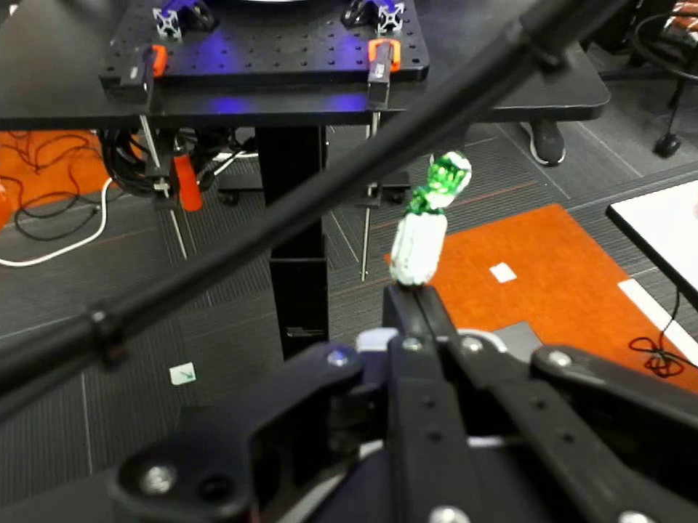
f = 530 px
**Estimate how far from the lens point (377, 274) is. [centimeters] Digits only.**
157.7

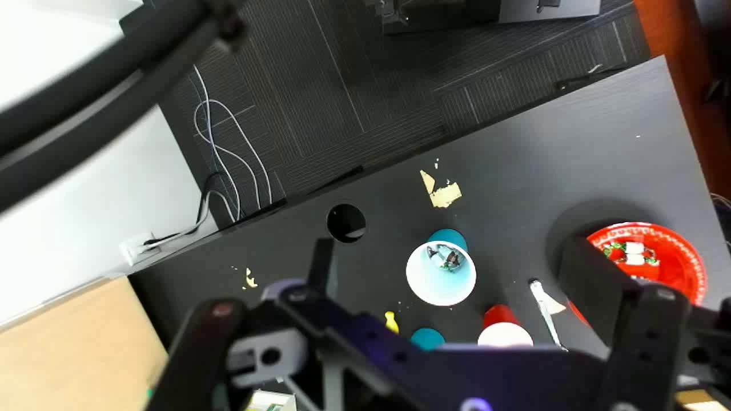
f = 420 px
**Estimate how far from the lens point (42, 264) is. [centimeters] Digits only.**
98.9

